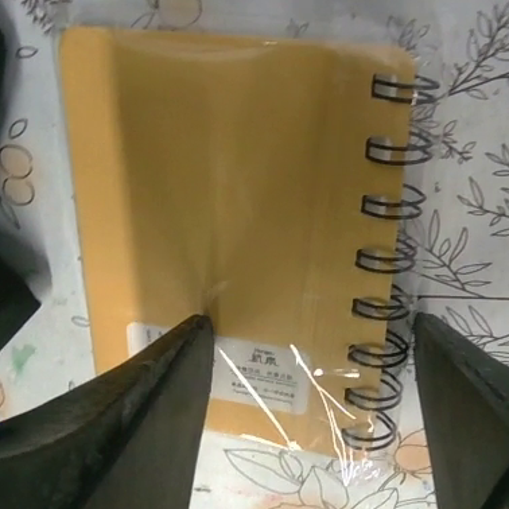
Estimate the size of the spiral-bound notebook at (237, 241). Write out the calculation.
True size ~ 8.7 cm
Edges: (80, 231), (414, 253)
Size in the image = sqrt((414 - 80)**2 + (253 - 231)**2) = 335 px
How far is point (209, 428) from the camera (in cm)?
16.9
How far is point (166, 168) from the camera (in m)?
0.14
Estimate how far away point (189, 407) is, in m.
0.12
